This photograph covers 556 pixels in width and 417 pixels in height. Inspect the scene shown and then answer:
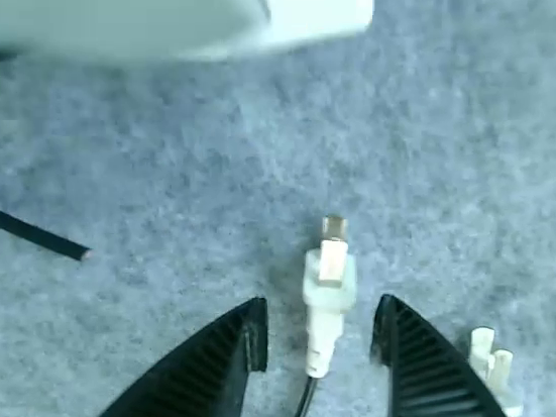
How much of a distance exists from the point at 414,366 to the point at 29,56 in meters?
0.121

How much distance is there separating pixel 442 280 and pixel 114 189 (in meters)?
0.104

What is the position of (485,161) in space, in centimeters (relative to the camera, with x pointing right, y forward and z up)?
(6.0, 13.0, 1.4)

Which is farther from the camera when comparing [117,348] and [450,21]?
[117,348]

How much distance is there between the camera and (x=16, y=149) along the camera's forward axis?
13.1cm

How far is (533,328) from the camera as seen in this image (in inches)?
5.91

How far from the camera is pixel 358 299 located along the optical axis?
0.480ft

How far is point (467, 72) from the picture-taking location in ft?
0.398

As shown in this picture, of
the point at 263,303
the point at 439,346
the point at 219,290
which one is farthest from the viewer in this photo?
the point at 219,290

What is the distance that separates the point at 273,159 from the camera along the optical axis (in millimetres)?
130

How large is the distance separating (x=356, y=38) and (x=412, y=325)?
74 millimetres

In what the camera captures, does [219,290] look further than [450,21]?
Yes

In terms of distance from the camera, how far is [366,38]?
11.9cm

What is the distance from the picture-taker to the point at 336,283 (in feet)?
0.411

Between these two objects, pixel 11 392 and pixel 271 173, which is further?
pixel 11 392

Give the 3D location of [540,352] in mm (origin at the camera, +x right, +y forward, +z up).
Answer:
(91, 154, -50)

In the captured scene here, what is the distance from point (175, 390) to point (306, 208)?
0.064 metres

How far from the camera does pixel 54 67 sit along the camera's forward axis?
0.123 meters

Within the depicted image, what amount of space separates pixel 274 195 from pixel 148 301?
2.12 inches

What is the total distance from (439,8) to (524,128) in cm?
4.2

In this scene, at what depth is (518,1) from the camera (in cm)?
11.5

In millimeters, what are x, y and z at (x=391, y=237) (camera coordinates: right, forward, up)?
(35, 139, -9)

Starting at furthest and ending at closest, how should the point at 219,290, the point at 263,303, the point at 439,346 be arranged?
the point at 219,290, the point at 263,303, the point at 439,346
